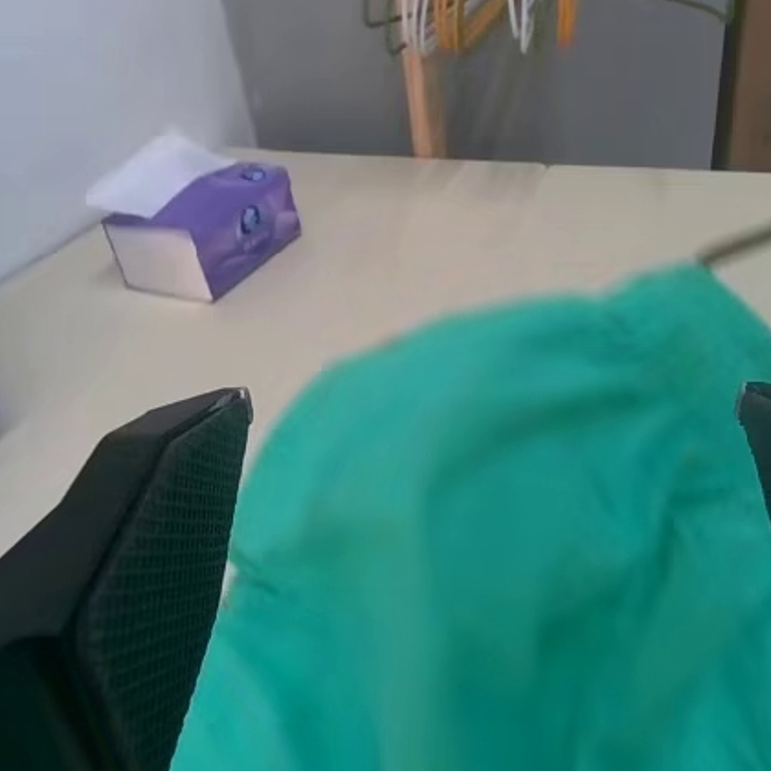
**Can you estimate how wide the tissue box at [188, 250] actually is? In cm, please.**
around 9.0 centimetres

**What's the range from the camera to the tissue box at [188, 250]? In cm, please.**
around 54.0 centimetres

